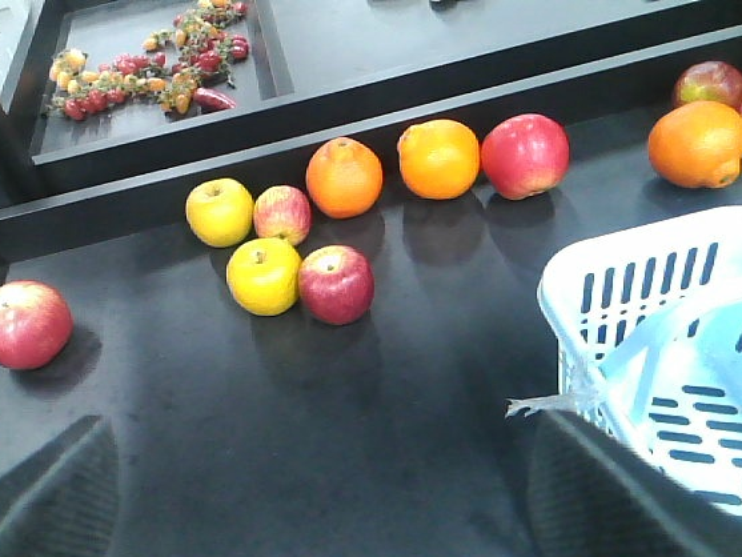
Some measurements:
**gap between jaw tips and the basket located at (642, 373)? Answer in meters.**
About 0.331 m straight-line.

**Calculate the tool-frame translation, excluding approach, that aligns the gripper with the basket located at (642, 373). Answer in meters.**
It's 0.191 m right and 0.116 m down in the gripper's frame.

